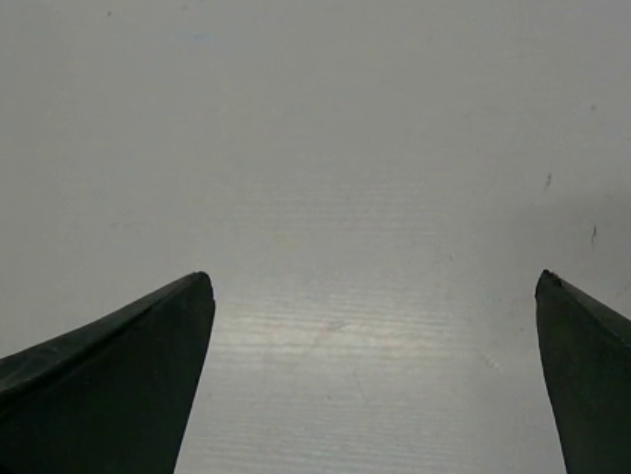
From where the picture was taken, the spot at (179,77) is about 0.42 m away.
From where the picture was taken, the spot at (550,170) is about 0.30 m away.
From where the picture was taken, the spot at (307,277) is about 0.34 m away.
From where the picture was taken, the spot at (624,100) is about 0.29 m away.
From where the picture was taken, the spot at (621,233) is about 0.28 m away.
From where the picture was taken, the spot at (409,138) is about 0.34 m away.
